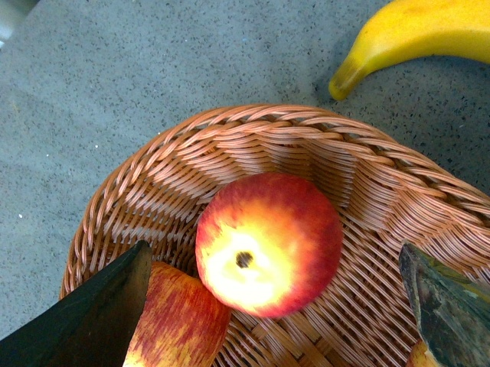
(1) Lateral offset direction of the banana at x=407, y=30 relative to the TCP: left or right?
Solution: I'd say right.
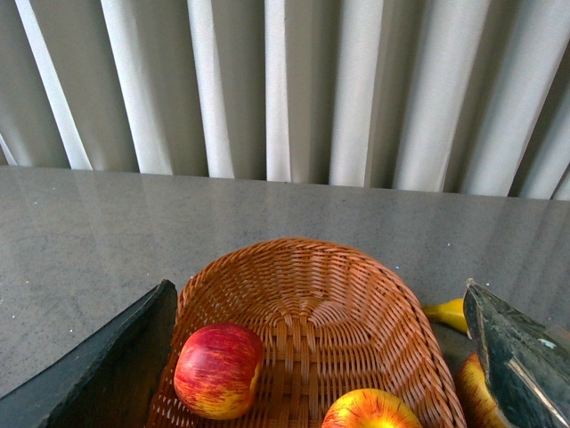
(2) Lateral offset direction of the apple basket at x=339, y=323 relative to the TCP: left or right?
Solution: I'd say right.
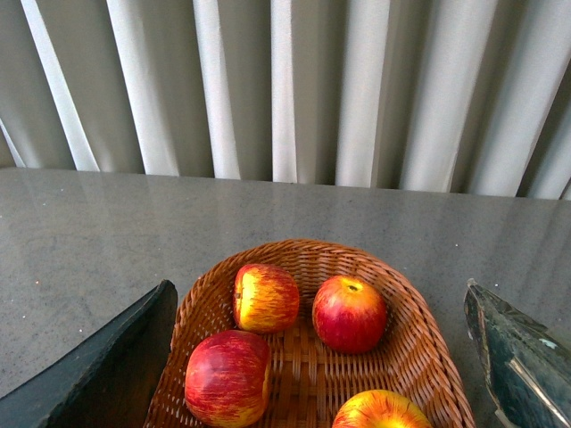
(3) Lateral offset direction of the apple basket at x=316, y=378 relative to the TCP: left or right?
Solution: I'd say right.
